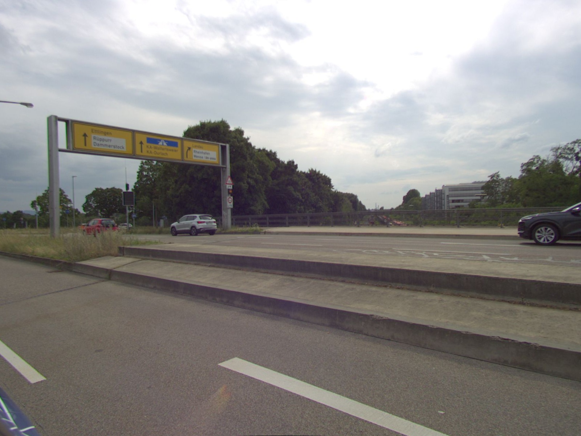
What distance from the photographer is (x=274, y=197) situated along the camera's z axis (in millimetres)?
53411

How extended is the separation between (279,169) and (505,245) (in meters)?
46.2

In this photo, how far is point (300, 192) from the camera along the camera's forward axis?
208 ft

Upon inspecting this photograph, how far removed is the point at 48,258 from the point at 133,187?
48486 mm

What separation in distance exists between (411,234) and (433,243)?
3834 millimetres

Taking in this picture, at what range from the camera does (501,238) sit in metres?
16.0

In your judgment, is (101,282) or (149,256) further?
(149,256)

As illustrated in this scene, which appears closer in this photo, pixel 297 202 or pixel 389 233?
pixel 389 233

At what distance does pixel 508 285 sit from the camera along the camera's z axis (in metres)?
4.91

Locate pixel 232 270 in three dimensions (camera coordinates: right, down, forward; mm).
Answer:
(-1380, 1192, 8526)

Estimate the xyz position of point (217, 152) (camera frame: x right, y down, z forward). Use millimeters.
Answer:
(-5761, -4996, 28524)

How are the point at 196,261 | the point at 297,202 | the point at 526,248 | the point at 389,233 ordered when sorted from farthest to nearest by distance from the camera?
the point at 297,202 → the point at 389,233 → the point at 526,248 → the point at 196,261

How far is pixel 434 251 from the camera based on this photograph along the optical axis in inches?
454

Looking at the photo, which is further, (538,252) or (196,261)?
(538,252)

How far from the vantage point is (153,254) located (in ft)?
35.7

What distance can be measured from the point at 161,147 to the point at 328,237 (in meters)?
13.0

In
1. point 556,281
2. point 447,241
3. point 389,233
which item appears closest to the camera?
point 556,281

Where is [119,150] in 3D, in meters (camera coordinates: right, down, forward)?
(-10.73, -4.08, 22.54)

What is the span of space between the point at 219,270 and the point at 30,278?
695 centimetres

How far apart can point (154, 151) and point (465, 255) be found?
2077 cm

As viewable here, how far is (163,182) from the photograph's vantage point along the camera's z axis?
47.8 m

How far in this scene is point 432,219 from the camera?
73.0ft

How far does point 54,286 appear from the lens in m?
9.64
